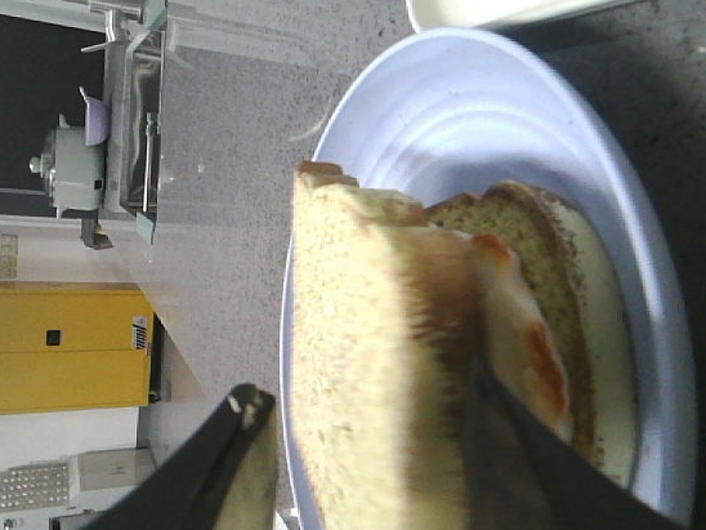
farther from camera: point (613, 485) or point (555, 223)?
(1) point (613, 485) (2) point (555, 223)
2
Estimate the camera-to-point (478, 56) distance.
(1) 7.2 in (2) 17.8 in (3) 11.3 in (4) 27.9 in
1
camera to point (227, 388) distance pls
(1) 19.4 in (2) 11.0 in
1
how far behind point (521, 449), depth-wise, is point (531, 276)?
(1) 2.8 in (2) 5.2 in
1
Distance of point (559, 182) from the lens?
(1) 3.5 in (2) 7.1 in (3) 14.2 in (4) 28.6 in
2
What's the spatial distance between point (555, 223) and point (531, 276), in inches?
0.6 in.
